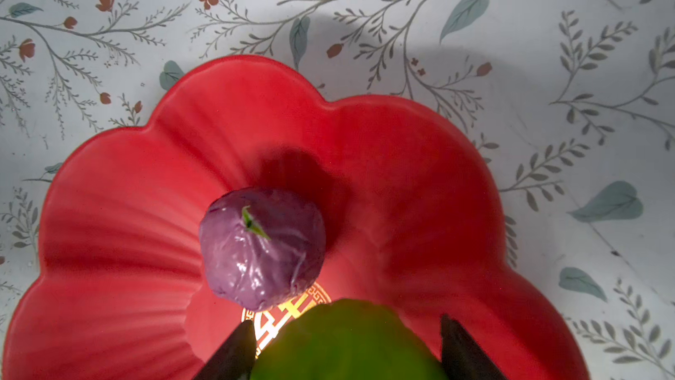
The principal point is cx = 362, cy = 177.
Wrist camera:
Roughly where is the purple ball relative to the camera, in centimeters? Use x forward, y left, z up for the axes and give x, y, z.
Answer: (11.4, 3.7, -2.0)
